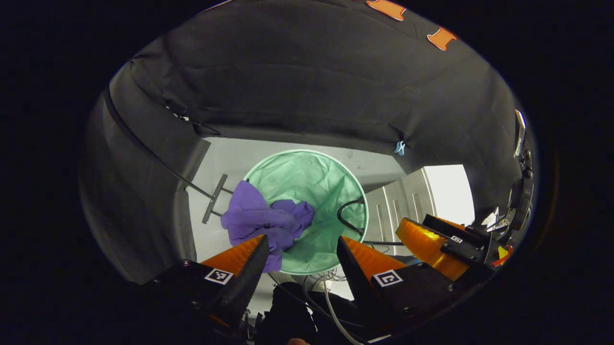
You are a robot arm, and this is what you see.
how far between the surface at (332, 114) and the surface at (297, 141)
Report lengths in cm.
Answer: 29.6 cm
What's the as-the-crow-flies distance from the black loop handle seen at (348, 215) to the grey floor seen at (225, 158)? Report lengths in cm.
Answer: 75.2 cm
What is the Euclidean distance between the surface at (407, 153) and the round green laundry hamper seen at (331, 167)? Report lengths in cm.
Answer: 98.6 cm
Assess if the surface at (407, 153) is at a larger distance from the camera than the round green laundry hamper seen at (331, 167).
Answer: yes
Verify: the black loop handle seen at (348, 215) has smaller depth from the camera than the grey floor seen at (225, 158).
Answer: yes
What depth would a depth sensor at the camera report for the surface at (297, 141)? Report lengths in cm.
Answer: 91.1 cm
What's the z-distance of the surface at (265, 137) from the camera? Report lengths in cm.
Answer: 85.1 cm
